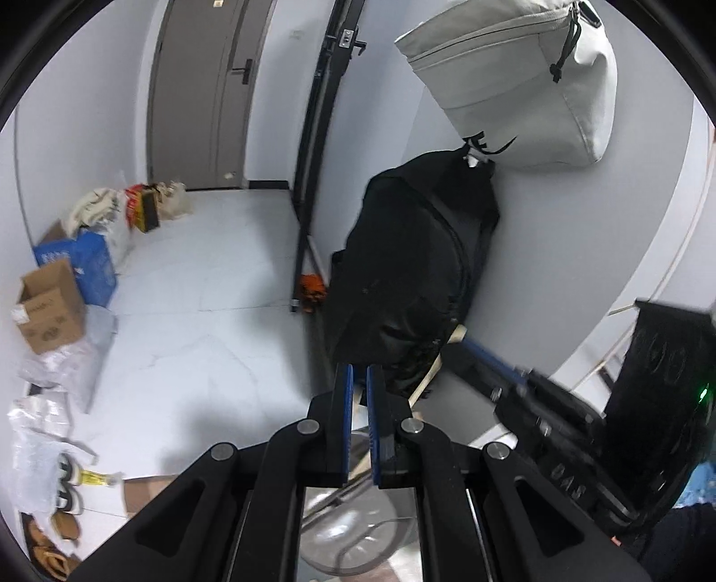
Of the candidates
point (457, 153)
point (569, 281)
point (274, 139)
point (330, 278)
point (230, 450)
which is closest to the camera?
point (230, 450)

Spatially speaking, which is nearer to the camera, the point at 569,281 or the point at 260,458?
the point at 260,458

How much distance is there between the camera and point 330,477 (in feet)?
0.20

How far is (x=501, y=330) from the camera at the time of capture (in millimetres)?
365

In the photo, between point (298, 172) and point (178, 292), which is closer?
point (178, 292)

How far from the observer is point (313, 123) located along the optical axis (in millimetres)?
1598

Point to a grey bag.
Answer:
(515, 85)

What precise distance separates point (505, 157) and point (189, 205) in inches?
74.91

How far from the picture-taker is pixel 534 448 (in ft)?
0.28

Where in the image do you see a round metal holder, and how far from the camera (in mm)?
(358, 537), 168 mm

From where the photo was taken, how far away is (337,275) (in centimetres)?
54.3

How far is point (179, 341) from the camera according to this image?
839 millimetres

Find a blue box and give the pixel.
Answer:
(90, 264)

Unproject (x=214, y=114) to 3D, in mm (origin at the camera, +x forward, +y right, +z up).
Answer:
(1474, -1062, 1413)

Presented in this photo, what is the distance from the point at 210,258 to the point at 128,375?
726 millimetres

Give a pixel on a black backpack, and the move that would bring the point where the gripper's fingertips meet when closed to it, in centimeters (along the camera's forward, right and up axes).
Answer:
(416, 278), offset (19.8, 7.2, 6.8)

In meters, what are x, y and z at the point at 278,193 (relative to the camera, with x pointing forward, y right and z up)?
(2.022, -0.632, 0.901)

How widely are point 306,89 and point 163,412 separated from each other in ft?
7.02

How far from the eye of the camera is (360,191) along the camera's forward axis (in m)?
0.83

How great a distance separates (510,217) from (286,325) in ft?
2.87

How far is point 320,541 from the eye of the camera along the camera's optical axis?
0.16 meters

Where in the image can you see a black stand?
[313, 148]
